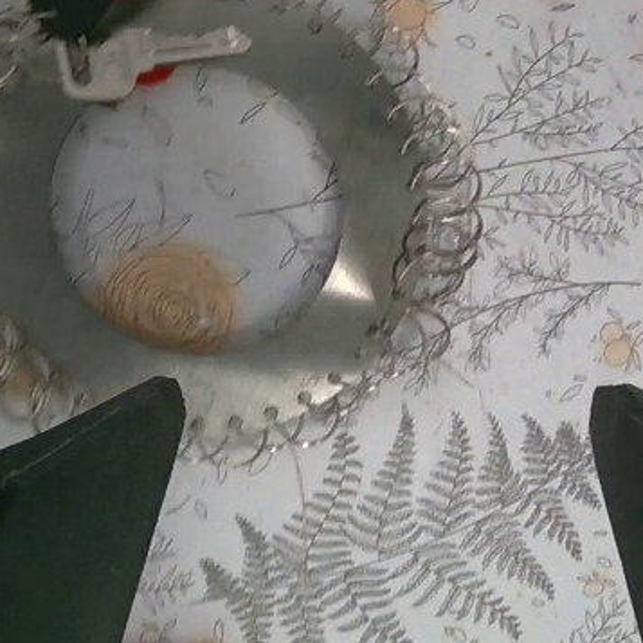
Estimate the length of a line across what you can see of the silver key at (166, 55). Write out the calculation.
True size ~ 5.4 cm
Endpoints: (60, 75), (250, 40)
Size in pixels = sqrt((250 - 60)**2 + (75 - 40)**2) = 193 px
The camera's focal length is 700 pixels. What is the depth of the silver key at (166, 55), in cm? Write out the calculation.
Depth = focal length * true size / size in pixels = 700 * 5.4 / 193 = 19.6 cm
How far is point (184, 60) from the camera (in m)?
0.206
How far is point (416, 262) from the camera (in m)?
0.229
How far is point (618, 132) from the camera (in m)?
0.235
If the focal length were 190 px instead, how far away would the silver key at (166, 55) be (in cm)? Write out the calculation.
Depth = focal length * true size / size in pixels = 190 * 5.4 / 193 = 5.3 cm
